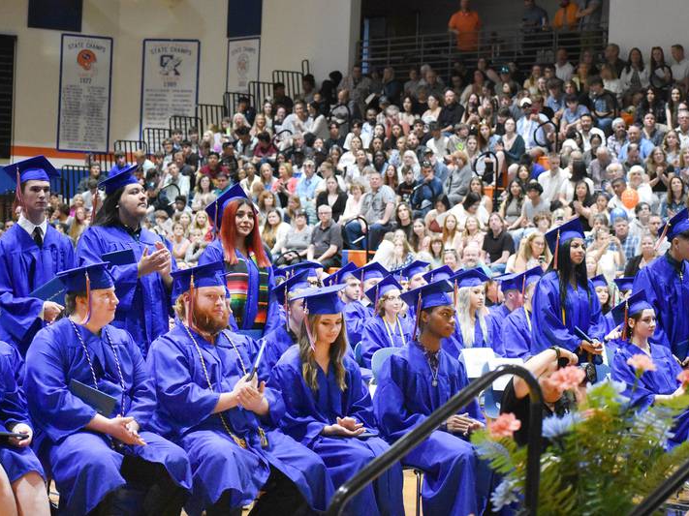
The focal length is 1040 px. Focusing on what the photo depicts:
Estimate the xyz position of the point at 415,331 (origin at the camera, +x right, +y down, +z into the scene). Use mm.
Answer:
(382, 398, 5622)

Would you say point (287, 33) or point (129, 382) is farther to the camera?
point (287, 33)

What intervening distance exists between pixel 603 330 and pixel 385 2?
1682cm

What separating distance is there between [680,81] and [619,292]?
6550mm

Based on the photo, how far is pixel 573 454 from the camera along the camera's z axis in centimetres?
275

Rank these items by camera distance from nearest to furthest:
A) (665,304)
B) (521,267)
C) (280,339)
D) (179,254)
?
1. (280,339)
2. (665,304)
3. (521,267)
4. (179,254)

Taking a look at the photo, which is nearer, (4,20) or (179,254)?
(179,254)

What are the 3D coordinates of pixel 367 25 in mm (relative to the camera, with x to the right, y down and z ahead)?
(526, -5263, 23543)

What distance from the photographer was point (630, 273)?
32.1 ft

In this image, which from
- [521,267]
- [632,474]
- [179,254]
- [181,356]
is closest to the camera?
[632,474]

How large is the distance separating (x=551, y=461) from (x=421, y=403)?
2422mm

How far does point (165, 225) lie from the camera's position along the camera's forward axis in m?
15.2

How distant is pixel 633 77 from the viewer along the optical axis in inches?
599

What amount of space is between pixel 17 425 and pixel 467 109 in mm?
12482

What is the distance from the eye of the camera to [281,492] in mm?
4854

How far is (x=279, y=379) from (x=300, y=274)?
157 cm

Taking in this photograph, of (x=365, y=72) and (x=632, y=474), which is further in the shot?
(x=365, y=72)

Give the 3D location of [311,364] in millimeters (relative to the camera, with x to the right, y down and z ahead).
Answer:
(-160, 517, 5052)

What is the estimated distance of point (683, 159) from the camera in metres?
12.0

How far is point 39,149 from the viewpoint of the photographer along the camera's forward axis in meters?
22.8

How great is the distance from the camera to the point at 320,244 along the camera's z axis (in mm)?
13339

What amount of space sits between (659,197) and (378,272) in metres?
4.24

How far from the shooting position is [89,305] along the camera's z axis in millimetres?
4745
